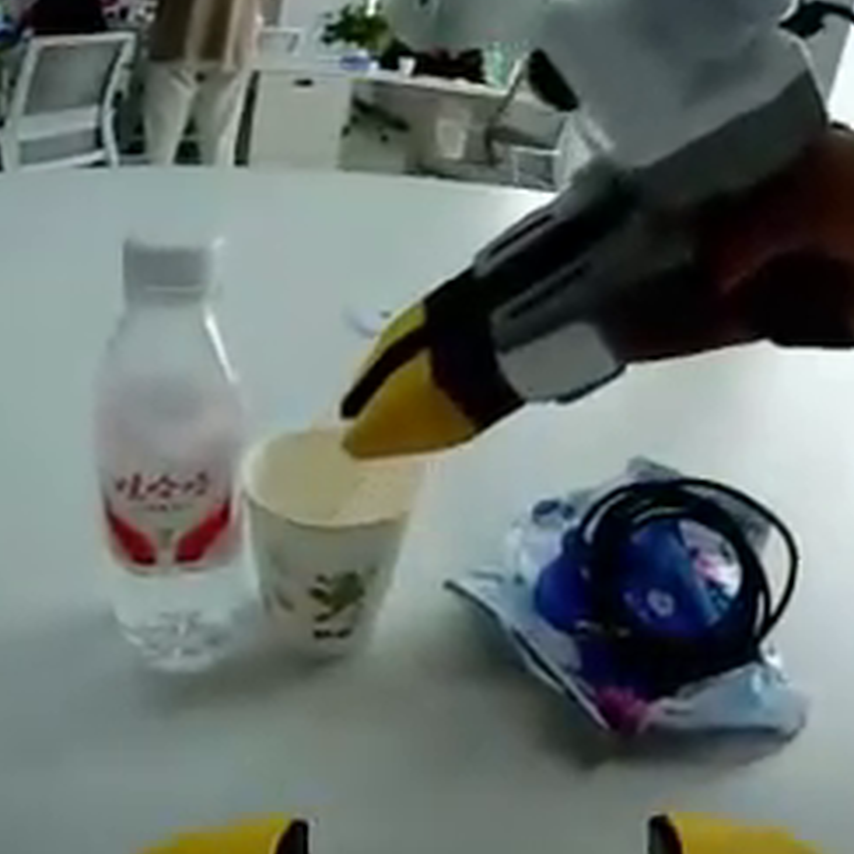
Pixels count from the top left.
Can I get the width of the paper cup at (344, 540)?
around 58 mm

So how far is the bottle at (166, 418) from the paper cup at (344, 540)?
around 80 mm

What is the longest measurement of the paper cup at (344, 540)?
around 83 mm

